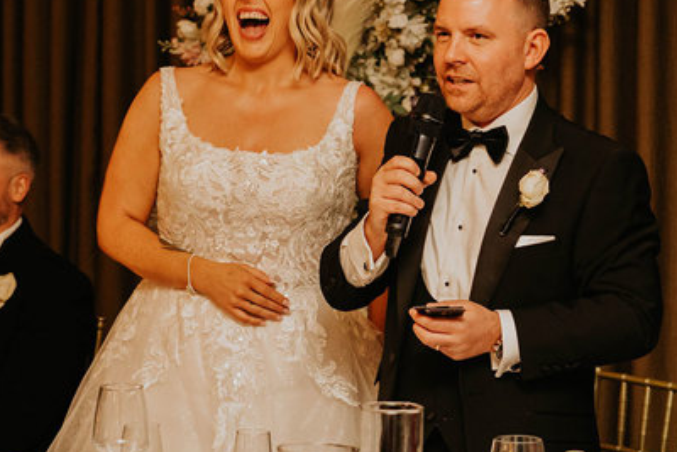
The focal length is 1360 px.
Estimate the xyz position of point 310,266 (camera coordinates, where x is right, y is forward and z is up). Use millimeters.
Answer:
(-67, 3304, -98)

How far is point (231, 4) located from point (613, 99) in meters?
1.19

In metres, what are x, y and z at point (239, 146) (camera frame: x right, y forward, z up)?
(-0.24, 3.32, 0.19)

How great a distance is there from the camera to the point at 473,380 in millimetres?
2647

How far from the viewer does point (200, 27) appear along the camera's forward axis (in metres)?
4.17

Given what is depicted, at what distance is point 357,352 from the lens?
3.32 m

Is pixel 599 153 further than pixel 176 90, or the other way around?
pixel 176 90

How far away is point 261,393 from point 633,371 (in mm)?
1171

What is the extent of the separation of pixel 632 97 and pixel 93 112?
214 cm

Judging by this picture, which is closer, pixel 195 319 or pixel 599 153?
pixel 599 153

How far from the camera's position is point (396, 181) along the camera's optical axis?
251 centimetres

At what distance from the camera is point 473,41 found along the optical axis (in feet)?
8.85

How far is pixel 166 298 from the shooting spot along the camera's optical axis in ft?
11.0

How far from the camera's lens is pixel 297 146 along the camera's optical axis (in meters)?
3.29

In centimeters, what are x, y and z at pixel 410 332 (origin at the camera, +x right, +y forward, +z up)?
(14, 274, -21)

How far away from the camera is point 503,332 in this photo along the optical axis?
2.56 metres

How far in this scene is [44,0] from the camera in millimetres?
5299

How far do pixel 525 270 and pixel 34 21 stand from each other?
3170 mm

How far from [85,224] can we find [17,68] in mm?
727

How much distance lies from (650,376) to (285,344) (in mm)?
1135
